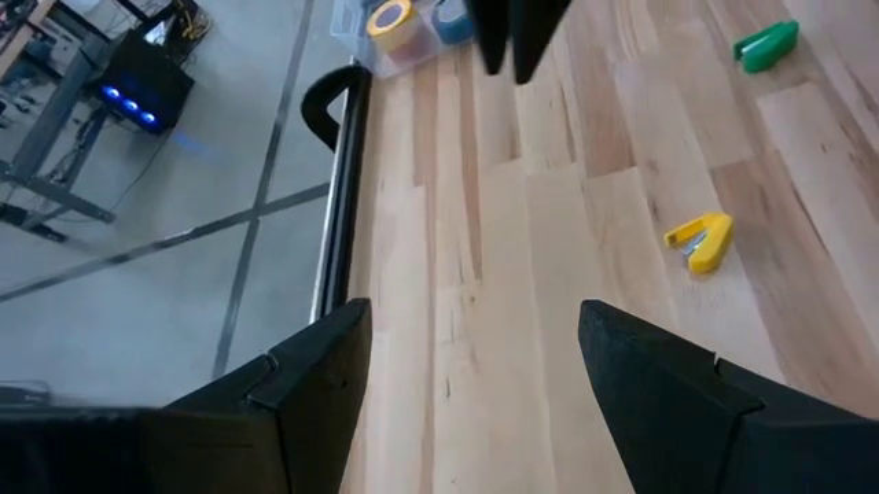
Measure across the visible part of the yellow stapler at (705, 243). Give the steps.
Actual size: about 3.4 cm
Opposite edges: (694, 220), (716, 267)
Size in pixels = sqrt((716 - 694)^2 + (267 - 220)^2) = 52 px
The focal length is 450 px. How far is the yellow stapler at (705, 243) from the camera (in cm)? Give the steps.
Distance from the camera = focal length * actual size / size in pixels = 450 * 3.4 / 52 = 29.4 cm
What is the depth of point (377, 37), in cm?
52.0
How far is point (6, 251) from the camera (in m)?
3.349
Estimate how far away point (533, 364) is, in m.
0.317
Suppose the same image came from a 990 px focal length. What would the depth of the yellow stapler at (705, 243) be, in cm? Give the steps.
Distance from the camera = focal length * actual size / size in pixels = 990 * 3.4 / 52 = 64.7 cm
